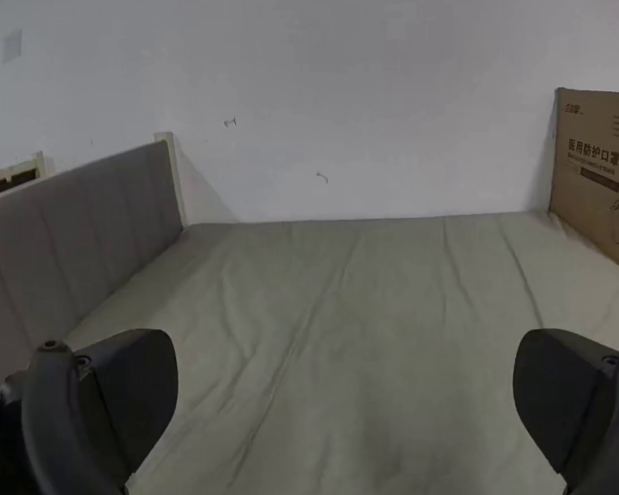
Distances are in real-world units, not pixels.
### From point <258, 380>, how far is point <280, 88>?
36.1 in

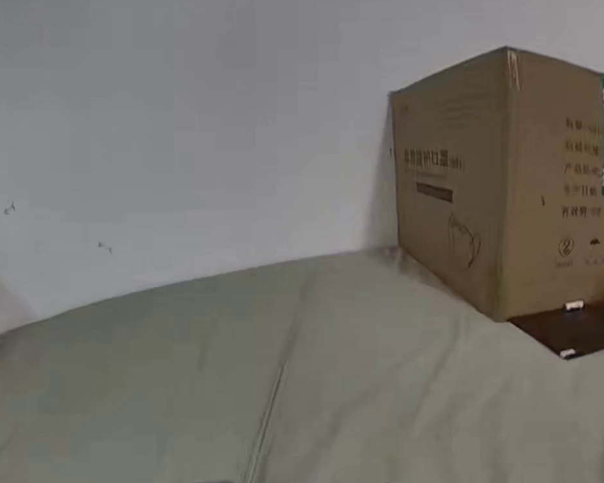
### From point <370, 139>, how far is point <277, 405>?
34.5 in

